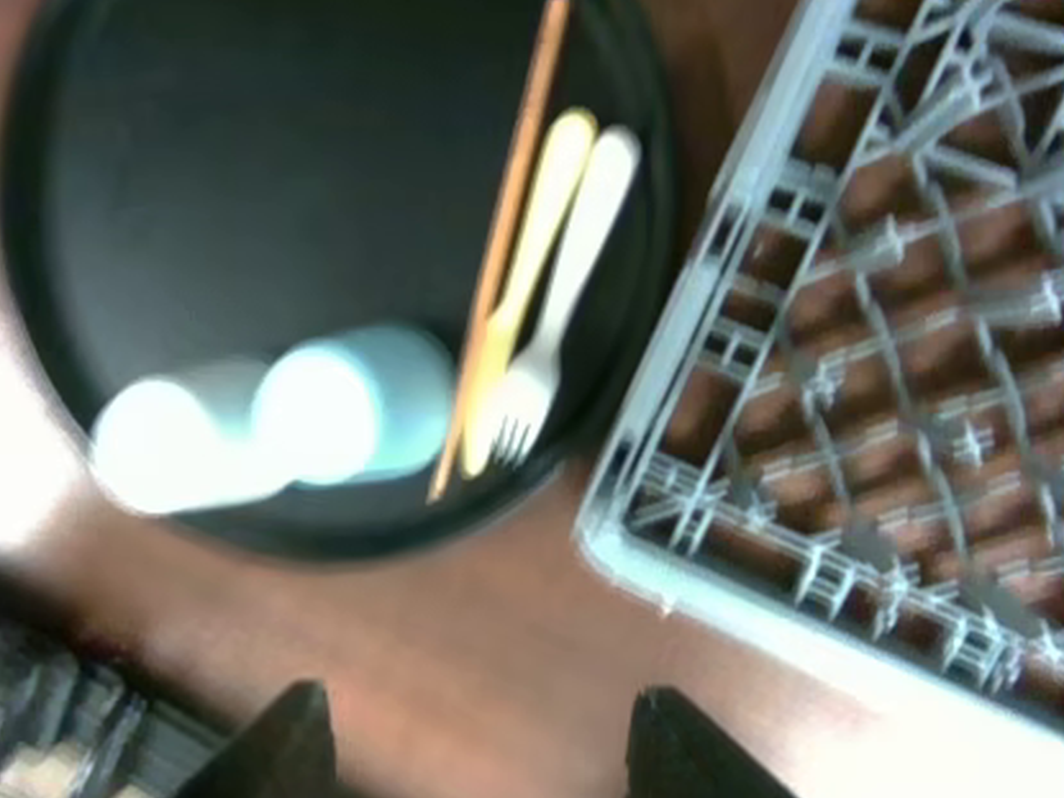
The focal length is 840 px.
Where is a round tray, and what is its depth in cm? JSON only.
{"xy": [257, 129], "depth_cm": 42.6}
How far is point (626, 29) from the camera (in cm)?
36.7
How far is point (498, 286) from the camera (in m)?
0.396
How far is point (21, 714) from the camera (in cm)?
46.6
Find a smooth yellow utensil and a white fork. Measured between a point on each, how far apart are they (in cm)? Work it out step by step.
Smooth yellow utensil: pixel (570, 139), depth ≈ 37.6 cm
White fork: pixel (524, 396), depth ≈ 39.4 cm
Difference across the image ≈ 11.7 cm
Depth difference = 39.4 - 37.6 = 1.8 cm
Distance = sqrt(difference across the image^2 + depth difference^2) = sqrt(11.7^2 + 1.8^2) = 11.8 cm
